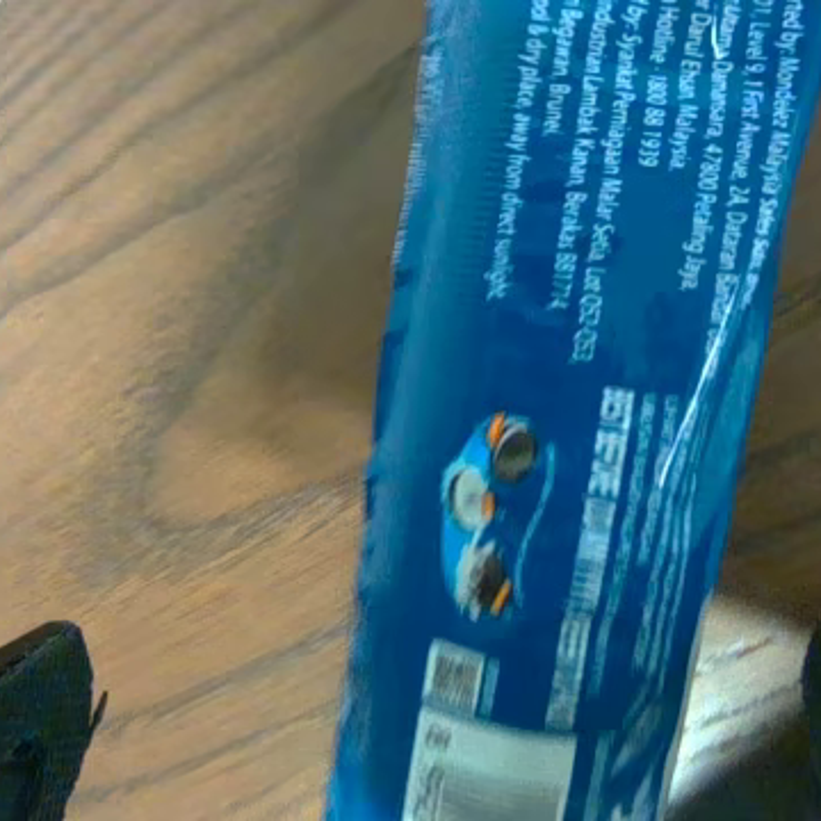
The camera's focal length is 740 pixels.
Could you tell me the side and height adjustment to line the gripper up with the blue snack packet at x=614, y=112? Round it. 2 cm to the right, 7 cm up
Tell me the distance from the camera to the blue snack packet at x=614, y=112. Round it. 7 cm
